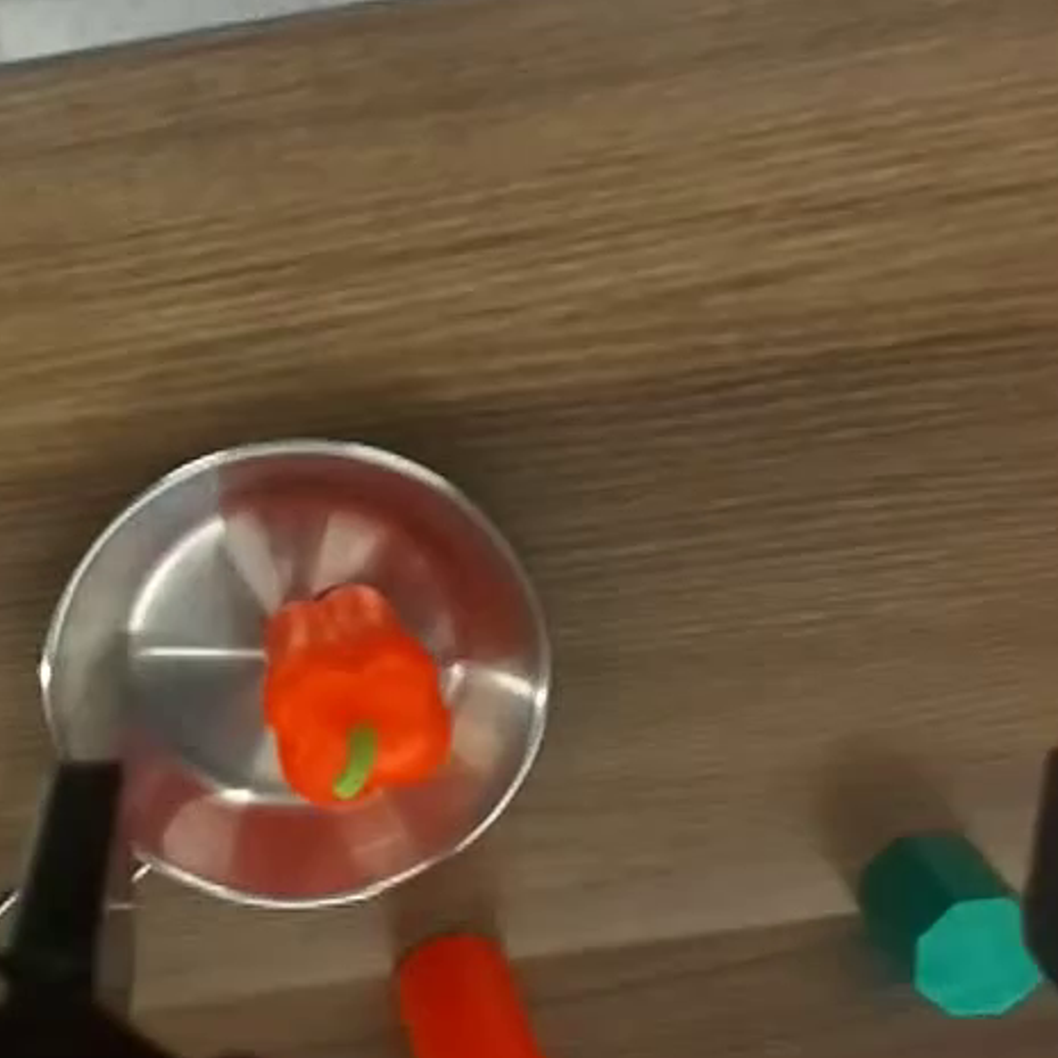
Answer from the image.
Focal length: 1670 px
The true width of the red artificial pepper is 5 cm.
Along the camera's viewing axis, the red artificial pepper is 42 cm out.
